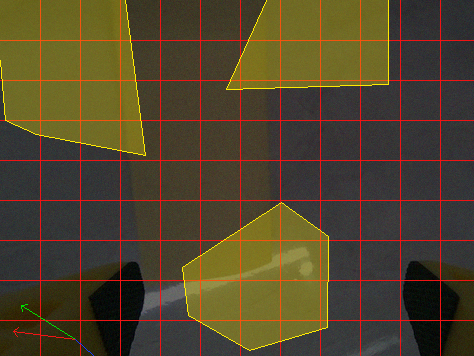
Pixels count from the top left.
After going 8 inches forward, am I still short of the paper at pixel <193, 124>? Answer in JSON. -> {"answer": false}
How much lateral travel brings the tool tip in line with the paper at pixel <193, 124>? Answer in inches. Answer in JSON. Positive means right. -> {"right_in": -2.0}
